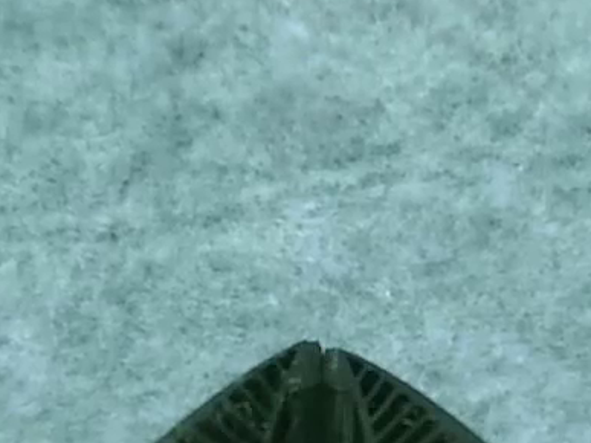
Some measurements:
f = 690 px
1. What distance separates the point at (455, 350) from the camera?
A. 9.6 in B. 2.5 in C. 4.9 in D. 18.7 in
C
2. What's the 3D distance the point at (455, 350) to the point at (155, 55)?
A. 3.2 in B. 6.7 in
A
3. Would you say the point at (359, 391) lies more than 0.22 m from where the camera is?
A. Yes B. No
B
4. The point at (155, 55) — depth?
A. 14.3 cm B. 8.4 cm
A
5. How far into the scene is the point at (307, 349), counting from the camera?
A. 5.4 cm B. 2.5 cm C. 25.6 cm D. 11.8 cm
D
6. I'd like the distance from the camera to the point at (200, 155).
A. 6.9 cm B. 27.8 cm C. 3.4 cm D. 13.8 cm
D
